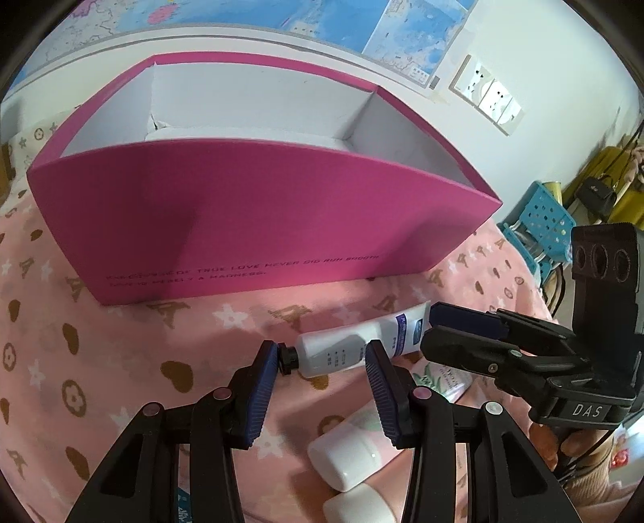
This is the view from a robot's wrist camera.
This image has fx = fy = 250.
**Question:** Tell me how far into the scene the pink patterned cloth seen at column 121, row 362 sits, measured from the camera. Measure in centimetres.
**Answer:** I'd say 9.8 cm.

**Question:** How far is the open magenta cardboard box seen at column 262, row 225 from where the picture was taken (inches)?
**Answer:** I'd say 4.1 in.

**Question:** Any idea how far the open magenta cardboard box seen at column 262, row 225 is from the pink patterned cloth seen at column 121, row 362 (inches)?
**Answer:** approx 4.3 in

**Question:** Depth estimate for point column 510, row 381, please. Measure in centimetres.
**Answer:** Estimated at 7.4 cm.

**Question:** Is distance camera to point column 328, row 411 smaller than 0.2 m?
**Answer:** Yep.

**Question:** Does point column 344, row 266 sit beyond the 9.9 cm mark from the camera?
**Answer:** Yep.

